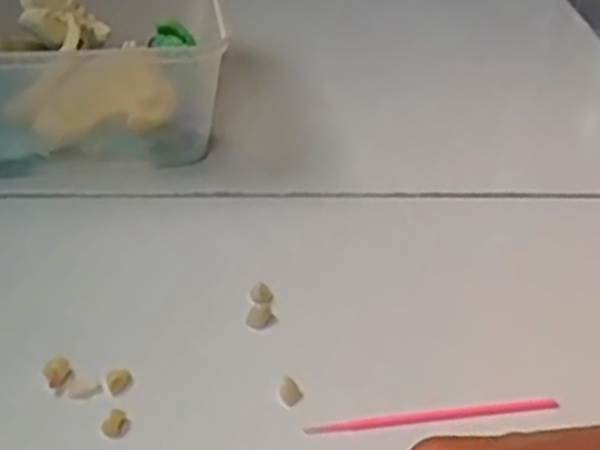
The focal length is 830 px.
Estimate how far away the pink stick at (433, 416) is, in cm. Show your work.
Edges: (305, 430), (557, 401)
Actual size ≈ 9.4 cm
Apparent size = √((557 - 305)² + (430 - 401)²) = 254 px
Depth = focal length × actual size / apparent size = 830 × 9.4 / 254 = 30.7 cm
